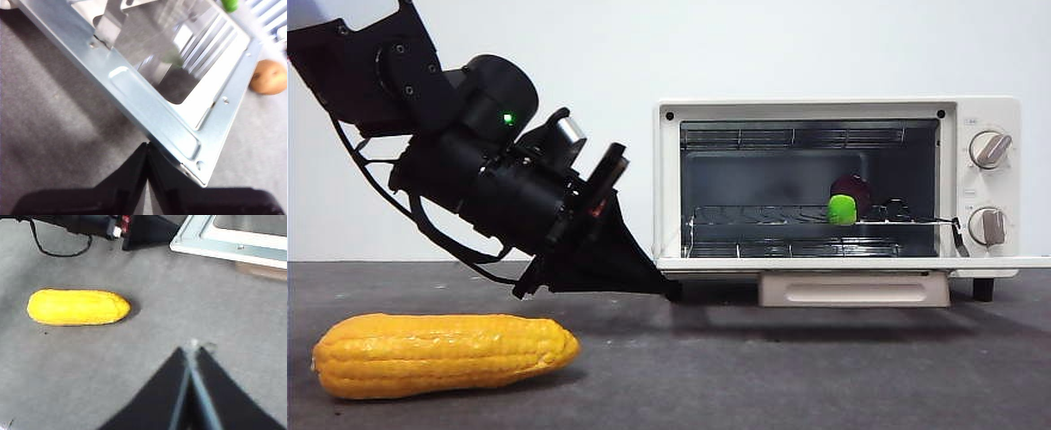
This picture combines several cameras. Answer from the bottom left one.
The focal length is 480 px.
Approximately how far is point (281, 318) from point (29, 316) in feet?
1.080

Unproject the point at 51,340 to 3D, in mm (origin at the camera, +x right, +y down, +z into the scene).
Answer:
(-112, 21, 620)

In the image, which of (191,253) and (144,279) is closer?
(191,253)

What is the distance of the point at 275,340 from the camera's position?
502 millimetres

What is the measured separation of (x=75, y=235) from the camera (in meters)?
0.696

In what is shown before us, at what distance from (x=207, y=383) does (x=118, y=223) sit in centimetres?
47.3

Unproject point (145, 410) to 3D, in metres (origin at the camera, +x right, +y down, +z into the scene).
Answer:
(0.001, 0.017, 0.096)

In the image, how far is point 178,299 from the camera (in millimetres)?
574

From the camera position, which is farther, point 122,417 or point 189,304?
point 189,304

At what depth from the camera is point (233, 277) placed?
55.7 cm

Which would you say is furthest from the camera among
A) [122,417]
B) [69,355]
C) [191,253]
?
[69,355]

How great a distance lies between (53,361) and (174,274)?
179mm

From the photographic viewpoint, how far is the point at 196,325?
549 mm

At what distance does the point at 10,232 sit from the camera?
752 millimetres

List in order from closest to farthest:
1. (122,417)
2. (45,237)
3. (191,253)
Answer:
1. (122,417)
2. (191,253)
3. (45,237)

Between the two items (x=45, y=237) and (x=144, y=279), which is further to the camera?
(x=45, y=237)

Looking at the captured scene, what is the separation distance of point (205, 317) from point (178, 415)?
1.483 feet

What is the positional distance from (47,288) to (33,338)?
7.3 centimetres

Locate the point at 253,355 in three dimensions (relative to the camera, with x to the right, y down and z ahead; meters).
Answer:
(0.114, 0.035, 0.504)

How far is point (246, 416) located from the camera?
0.093m

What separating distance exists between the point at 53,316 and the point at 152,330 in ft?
0.394

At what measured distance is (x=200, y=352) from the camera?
4.97 inches

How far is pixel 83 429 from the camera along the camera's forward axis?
0.545 metres
